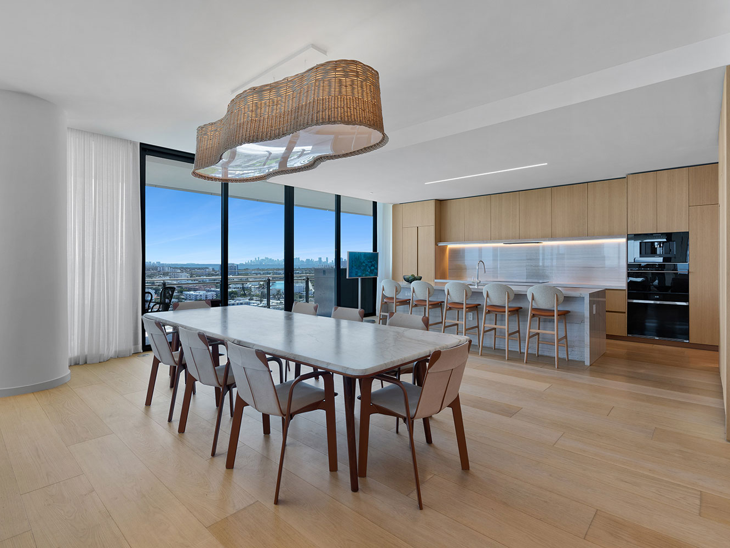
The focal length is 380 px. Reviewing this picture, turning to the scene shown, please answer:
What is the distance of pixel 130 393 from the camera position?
3.54m

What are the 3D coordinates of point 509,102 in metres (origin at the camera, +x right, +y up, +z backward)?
(1.35, 1.61, -3.54)

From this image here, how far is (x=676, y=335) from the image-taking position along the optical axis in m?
5.47

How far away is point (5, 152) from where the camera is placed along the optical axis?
3.47 m

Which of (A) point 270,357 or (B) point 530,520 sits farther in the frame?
(A) point 270,357

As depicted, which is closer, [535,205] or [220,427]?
[220,427]

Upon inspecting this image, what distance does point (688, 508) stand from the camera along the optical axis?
189cm

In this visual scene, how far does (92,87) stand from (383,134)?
9.15 feet

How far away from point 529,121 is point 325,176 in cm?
325

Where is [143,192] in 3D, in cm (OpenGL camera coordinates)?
(-296, 110, -509)

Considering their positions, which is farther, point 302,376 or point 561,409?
point 561,409

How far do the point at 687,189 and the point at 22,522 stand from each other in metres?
7.49

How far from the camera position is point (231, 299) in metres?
5.93

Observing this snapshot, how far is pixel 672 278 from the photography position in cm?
546

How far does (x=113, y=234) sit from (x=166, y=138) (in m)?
1.35

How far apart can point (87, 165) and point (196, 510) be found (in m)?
4.35

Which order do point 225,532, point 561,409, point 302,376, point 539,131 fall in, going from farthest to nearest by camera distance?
point 539,131 → point 561,409 → point 302,376 → point 225,532

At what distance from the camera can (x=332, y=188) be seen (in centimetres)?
696

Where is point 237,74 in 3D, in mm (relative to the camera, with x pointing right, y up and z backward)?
(-1053, 1645, -3134)

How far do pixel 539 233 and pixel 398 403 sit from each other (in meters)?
5.78

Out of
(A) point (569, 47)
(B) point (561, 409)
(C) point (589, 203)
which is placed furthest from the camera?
(C) point (589, 203)

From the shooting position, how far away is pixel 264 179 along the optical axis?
338 cm

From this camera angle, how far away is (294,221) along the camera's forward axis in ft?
22.5
